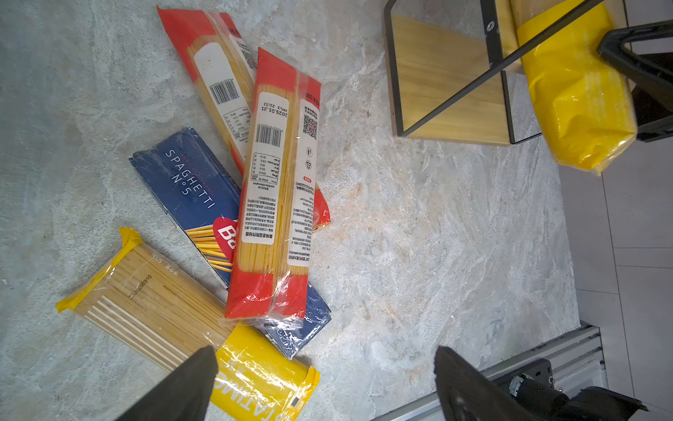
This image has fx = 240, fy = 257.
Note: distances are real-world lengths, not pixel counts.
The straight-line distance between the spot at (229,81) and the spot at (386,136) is 24.5 cm.
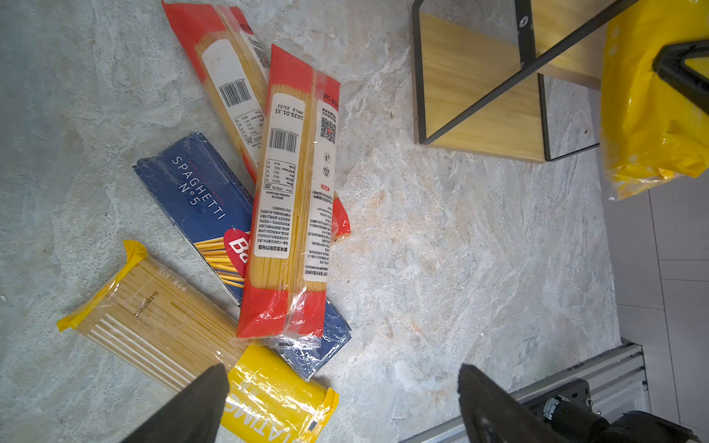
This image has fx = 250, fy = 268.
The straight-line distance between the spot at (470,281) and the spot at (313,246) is 28.1 cm.
